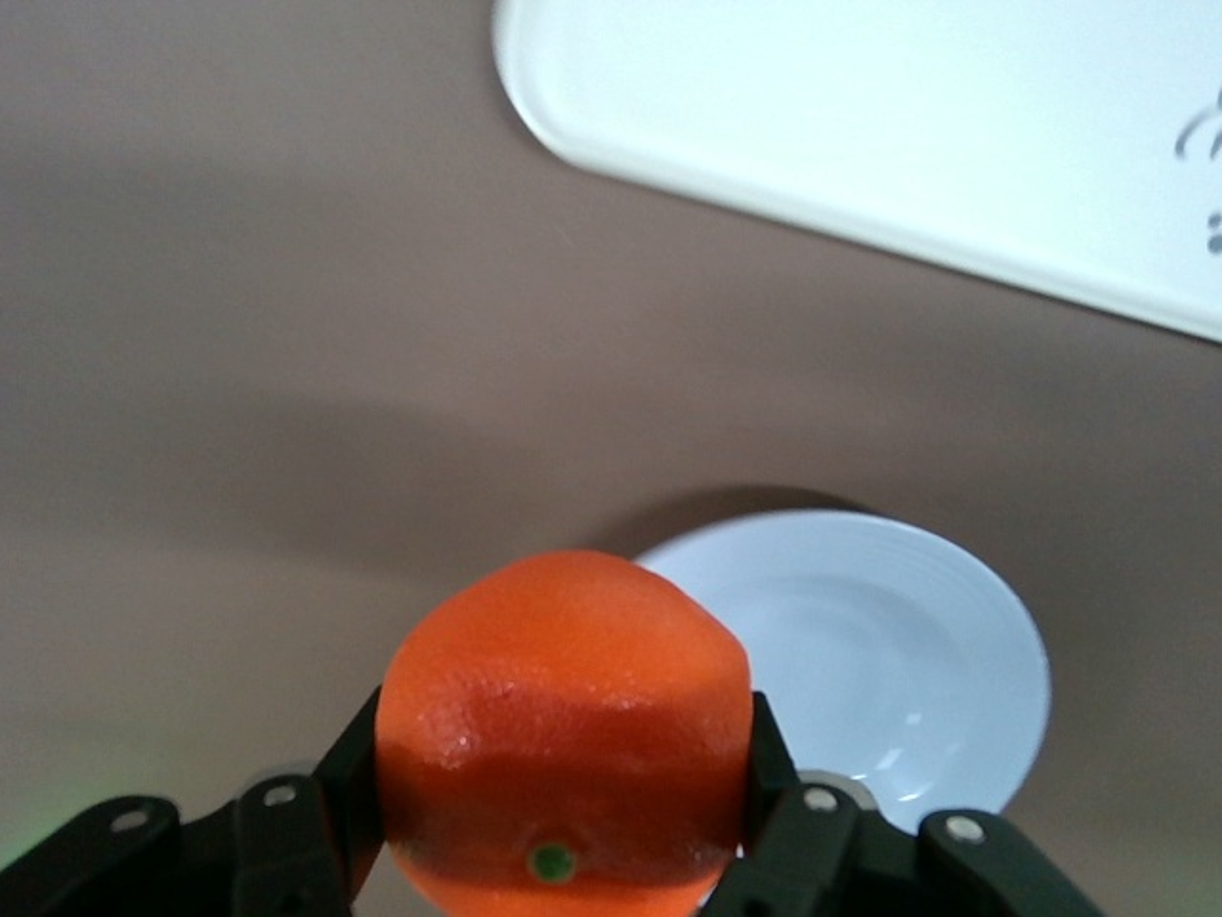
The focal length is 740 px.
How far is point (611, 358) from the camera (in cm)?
28.3
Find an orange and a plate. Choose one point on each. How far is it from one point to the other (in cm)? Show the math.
Orange: at (562, 734), depth ≈ 12.1 cm
Plate: at (898, 658), depth ≈ 32.9 cm
Gap across the image ≈ 14.1 cm
Depth gap = 32.9 − 12.1 = 20.8 cm
Straight-line distance = √(gap across the image² + depth gap²) = √(14.1² + 20.8²) = 25.1 cm
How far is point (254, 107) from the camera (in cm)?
24.7
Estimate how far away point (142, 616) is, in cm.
32.5
